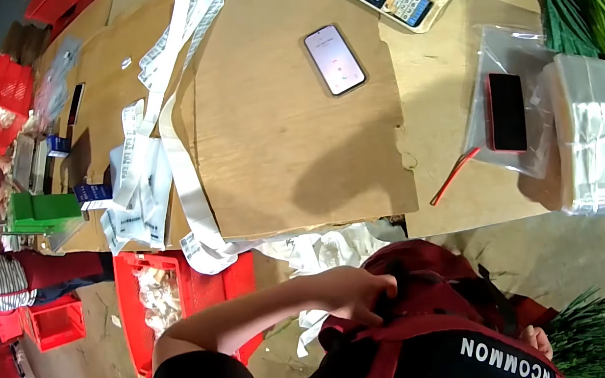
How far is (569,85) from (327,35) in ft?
1.693

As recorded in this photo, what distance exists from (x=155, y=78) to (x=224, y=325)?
28.66 inches

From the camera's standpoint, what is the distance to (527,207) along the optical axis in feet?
1.585

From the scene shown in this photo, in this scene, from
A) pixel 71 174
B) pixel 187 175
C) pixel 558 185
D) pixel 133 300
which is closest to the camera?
pixel 558 185

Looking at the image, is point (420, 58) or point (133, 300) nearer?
point (420, 58)

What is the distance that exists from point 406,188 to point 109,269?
5.127ft

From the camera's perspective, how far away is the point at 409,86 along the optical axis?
1.803 ft

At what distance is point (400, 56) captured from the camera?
557 millimetres

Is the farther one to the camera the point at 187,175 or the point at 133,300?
the point at 133,300

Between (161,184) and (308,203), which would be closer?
(308,203)

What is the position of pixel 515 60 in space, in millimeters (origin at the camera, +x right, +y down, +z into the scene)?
(435, -272, 468)

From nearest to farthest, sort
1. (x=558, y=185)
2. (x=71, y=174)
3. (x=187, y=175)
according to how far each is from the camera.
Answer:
(x=558, y=185)
(x=187, y=175)
(x=71, y=174)

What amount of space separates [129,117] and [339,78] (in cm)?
60.9

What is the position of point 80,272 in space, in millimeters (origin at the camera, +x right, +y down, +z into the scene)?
(-1281, 466, 1323)

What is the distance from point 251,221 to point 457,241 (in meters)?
1.115

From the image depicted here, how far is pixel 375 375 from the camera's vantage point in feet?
0.614

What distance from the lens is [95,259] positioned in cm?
133.2

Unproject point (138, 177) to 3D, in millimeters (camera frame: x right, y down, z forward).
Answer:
(-464, -31, 756)

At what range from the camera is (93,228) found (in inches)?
33.49

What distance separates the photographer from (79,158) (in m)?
0.887

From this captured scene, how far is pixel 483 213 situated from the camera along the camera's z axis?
1.683ft

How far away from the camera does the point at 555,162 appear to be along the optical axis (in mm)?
460

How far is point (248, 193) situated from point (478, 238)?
3.802 ft
